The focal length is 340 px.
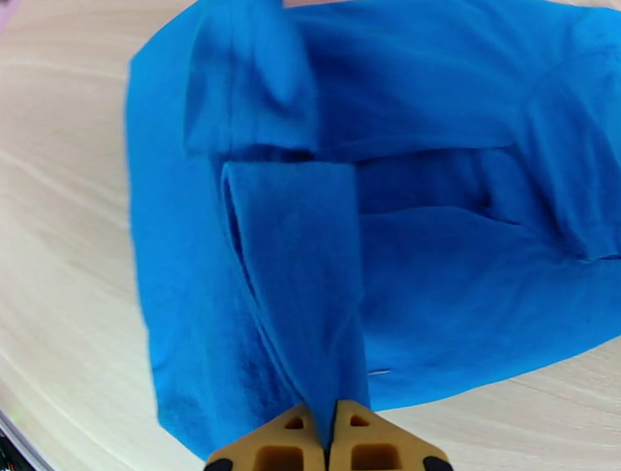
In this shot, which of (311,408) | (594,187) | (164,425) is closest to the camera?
(311,408)

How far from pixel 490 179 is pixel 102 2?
33.9 centimetres

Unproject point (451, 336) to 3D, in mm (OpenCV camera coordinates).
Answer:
(71, 51, 156)

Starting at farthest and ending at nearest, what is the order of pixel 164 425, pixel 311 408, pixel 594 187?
pixel 164 425
pixel 594 187
pixel 311 408

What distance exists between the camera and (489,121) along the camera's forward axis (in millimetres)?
157

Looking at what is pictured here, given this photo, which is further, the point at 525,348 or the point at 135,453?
the point at 135,453

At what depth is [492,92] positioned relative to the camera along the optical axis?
0.510 ft

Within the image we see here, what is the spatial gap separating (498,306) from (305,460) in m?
0.136

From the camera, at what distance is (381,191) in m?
0.166

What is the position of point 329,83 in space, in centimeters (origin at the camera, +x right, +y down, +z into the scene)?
(0.9, -8.0, 16.8)

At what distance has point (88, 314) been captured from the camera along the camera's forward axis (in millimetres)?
186

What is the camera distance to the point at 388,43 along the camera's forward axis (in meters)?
0.161

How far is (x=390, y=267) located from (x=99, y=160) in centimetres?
19.2

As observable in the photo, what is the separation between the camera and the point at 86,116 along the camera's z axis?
19.2cm

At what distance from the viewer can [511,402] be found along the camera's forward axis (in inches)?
6.20

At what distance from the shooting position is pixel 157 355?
17.5 centimetres

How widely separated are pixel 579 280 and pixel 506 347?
2.48 inches

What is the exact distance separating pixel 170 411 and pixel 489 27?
11.62 inches

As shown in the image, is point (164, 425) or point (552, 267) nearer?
point (552, 267)

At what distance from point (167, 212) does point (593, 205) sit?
0.245m

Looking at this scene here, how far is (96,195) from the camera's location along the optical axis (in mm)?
188

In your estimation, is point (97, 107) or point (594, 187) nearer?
point (594, 187)

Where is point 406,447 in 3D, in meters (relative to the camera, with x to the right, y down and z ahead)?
(0.021, 0.046, 0.062)
